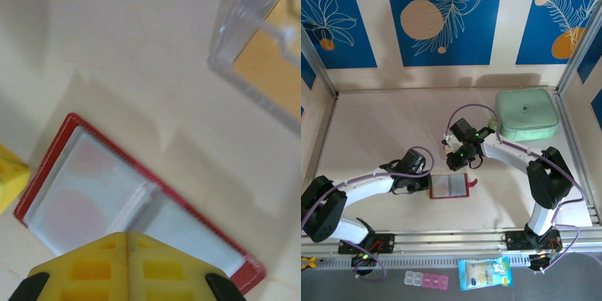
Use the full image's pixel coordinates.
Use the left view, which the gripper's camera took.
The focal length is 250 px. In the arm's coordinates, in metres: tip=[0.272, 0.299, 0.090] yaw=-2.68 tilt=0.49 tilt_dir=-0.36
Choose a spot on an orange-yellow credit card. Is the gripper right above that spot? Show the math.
Orange-yellow credit card: pixel (286, 80)
Spot straight below the gripper: (165, 196)
Gap right in the image ≈ 0.060 m
Gap up in the image ≈ 0.066 m
Image right, in the arm's axes = (cos(yaw), sin(yaw)) = (cos(-2.68), sin(-2.68)) = (-0.895, -0.445)
Image up, in the arm's axes = (-sin(yaw), cos(yaw)) = (0.445, -0.895)
Move = gap right · image right + gap up · image up = 0.060 · (-0.895, -0.445) + 0.066 · (0.445, -0.895) = (-0.024, -0.086) m
Goal = tip + move = (0.272, 0.299) + (-0.024, -0.086) = (0.248, 0.213) m
Distance to move = √((-0.024)² + (-0.086)²) = 0.089 m
Lined up (within 0.02 m)? 0.089 ≥ 0.02, so no
